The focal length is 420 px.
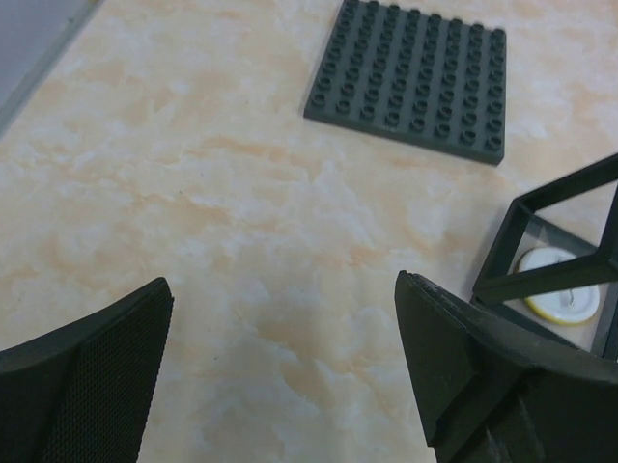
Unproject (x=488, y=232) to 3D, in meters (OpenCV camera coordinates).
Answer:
(0.103, 0.001, 0.245)

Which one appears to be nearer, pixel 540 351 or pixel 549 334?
pixel 540 351

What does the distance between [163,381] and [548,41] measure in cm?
36.9

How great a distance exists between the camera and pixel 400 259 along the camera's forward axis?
23.0 centimetres

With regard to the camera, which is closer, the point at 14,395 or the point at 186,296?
the point at 14,395

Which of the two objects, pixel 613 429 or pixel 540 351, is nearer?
pixel 613 429

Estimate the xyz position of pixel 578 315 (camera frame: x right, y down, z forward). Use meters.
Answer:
(0.134, 0.042, 0.212)

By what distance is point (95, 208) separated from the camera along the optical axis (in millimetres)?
226

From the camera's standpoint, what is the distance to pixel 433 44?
30.9 centimetres

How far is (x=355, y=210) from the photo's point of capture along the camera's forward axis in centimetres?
24.3

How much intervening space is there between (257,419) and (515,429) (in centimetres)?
13.2

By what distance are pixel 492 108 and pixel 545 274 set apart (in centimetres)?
14.4

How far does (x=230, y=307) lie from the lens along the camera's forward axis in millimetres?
208

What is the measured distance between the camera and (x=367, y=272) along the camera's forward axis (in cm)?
22.4

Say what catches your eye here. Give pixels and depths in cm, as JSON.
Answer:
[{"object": "small box", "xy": [547, 280], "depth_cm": 17.5}]

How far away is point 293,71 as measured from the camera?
0.293 meters

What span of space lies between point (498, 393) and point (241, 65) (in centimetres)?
27.1

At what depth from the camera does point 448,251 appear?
236 millimetres
